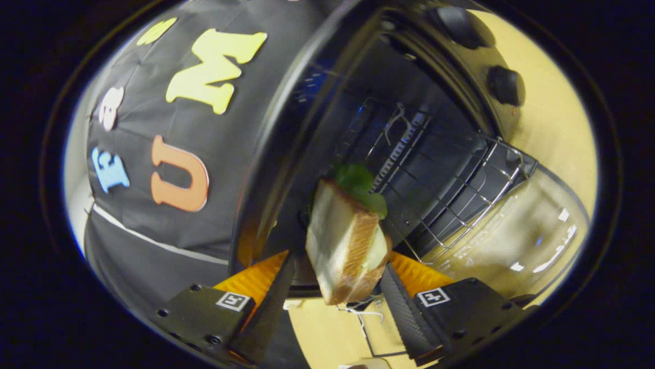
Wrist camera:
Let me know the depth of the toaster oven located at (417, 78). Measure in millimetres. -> 86 mm.
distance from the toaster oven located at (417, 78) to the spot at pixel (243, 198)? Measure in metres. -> 0.130 m.
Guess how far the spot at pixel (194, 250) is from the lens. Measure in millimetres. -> 702 mm.
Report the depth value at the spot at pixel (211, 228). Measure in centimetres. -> 67.0 cm.
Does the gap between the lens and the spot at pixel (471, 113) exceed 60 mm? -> Yes.
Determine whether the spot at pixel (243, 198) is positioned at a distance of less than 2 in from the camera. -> No.
